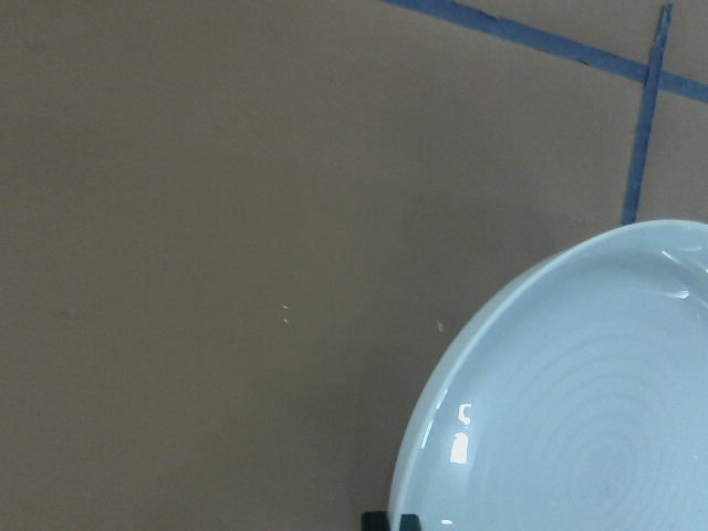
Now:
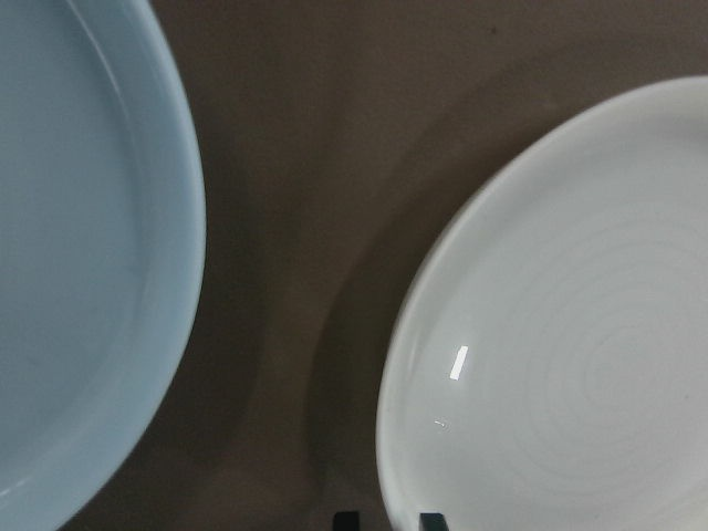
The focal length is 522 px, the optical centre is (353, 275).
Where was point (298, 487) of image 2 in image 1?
out of view
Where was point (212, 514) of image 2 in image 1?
out of view
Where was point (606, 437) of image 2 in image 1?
out of view
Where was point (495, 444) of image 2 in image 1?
out of view
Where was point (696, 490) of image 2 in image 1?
out of view
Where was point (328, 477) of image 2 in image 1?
out of view
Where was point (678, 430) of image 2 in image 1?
out of view
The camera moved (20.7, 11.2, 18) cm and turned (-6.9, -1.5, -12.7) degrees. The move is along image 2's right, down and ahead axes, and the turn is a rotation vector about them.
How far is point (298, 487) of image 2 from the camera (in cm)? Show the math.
Same point in image 1: out of view, so can't triangulate
Estimated depth ≈ 15.7 cm
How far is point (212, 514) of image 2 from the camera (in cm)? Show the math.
Same point in image 1: out of view, so can't triangulate
Estimated depth ≈ 15.2 cm
